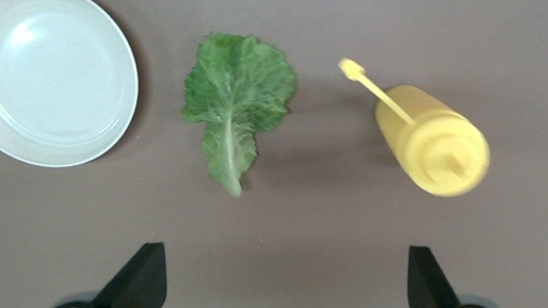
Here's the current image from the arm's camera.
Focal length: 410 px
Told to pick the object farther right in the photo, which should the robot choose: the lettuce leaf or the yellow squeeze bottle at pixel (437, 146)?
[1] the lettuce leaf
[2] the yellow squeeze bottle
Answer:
[2] the yellow squeeze bottle
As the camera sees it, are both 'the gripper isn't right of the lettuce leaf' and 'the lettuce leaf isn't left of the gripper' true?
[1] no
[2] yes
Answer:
[1] no
